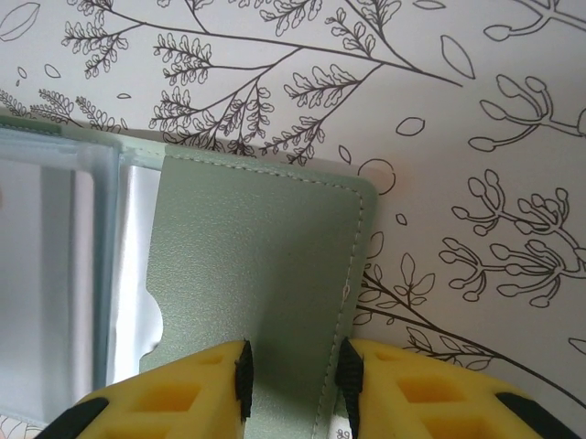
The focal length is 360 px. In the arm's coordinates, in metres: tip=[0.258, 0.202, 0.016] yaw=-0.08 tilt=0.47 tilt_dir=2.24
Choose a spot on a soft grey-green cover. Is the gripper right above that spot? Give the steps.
Soft grey-green cover: pixel (257, 260)
Going straight down, the gripper lands at: (301, 353)
Offset right in the picture ≈ -0.012 m
Offset up in the picture ≈ 0.025 m
Picture right, in the arm's axes = (cos(yaw), sin(yaw)) = (cos(-0.08), sin(-0.08)) = (0.997, -0.080)
Picture up, in the arm's axes = (-sin(yaw), cos(yaw)) = (0.080, 0.997)
Move = offset right × picture right + offset up × picture up = -0.012 × (0.997, -0.080) + 0.025 × (0.080, 0.997) = (-0.010, 0.026) m
Goal = tip + move = (0.258, 0.202) + (-0.010, 0.026) = (0.248, 0.228) m
Distance to move = √((-0.010)² + 0.026²) = 0.028 m
Lined up (within 0.02 m)? 0.028 ≥ 0.02, so no
